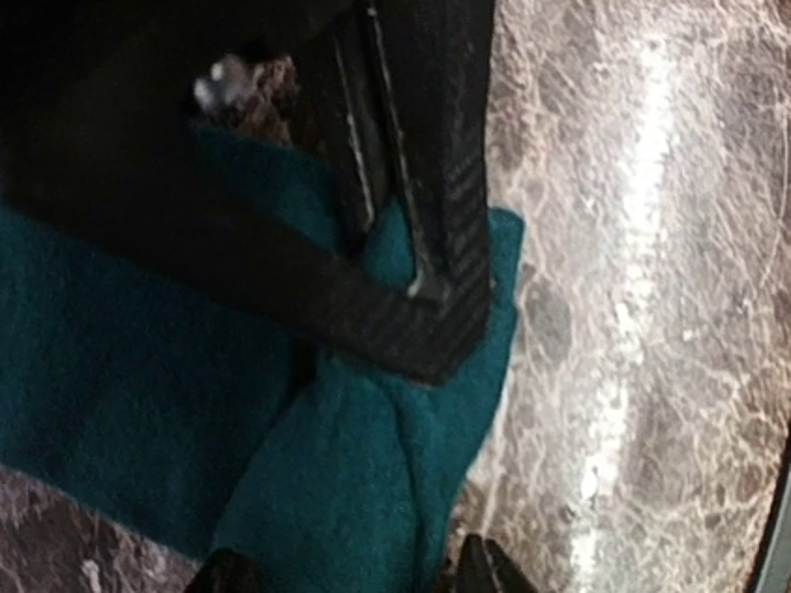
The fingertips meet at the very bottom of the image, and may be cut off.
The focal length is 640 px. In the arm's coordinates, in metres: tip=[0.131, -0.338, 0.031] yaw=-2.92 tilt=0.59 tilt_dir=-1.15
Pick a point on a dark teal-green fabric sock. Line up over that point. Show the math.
Dark teal-green fabric sock: at (147, 398)
Where the gripper would land: (356, 567)
Offset right in the picture ≈ -0.044 m
Offset up in the picture ≈ 0.024 m
Picture right, in the arm's axes = (cos(yaw), sin(yaw)) = (cos(-2.92), sin(-2.92)) = (-0.976, -0.220)
Picture up, in the arm's axes = (-sin(yaw), cos(yaw)) = (0.220, -0.976)
Move = offset right × picture right + offset up × picture up = -0.044 × (-0.976, -0.220) + 0.024 × (0.220, -0.976) = (0.048, -0.014) m
New position = tip + move = (0.131, -0.338) + (0.048, -0.014) = (0.179, -0.352) m
Distance to move = √(0.048² + (-0.014)²) = 0.050 m
Lined up before moving (within 0.02 m)? 0.050 ≥ 0.02, so no
